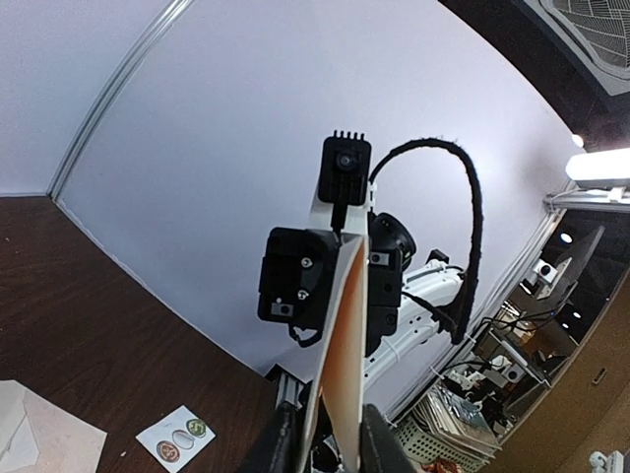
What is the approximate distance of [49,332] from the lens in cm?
34.0

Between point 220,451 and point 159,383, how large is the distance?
0.138 metres

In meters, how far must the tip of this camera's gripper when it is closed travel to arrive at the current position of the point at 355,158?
0.186

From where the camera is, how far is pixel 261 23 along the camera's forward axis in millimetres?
627

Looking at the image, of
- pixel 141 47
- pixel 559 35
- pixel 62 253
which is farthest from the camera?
pixel 559 35

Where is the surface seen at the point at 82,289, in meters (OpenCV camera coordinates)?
(-0.419, 0.074, 0.467)

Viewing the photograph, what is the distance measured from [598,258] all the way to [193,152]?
4370mm

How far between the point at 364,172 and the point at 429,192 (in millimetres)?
486

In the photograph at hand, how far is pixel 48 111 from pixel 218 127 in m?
0.385

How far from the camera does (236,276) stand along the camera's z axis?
27.05 inches

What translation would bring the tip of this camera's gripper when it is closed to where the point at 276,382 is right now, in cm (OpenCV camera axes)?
(-11.0, 25.8, 61.7)

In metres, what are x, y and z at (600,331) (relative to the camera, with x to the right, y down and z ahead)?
(2.320, 0.711, 2.047)

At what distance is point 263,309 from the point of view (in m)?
0.229

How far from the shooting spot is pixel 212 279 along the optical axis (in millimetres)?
686

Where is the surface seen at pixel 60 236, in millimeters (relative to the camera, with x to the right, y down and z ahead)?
(-530, -19, 523)

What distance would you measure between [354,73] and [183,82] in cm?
38.2

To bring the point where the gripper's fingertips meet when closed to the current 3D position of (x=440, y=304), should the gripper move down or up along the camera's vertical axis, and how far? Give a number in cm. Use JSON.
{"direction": "down", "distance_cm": 2.9}

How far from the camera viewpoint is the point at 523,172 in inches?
26.71

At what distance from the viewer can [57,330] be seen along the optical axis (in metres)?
0.356

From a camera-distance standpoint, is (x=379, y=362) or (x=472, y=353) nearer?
(x=379, y=362)

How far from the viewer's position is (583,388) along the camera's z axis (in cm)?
188.7

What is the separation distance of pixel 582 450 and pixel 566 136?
90.80 inches

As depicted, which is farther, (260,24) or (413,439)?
(413,439)

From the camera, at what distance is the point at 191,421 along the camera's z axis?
0.409 m

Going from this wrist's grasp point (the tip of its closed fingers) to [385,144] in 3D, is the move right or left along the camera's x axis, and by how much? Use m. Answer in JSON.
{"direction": "right", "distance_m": 0.128}

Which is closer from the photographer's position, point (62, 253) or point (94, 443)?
point (94, 443)

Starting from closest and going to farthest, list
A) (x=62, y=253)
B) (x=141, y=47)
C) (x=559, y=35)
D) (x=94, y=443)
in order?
(x=94, y=443) < (x=62, y=253) < (x=141, y=47) < (x=559, y=35)
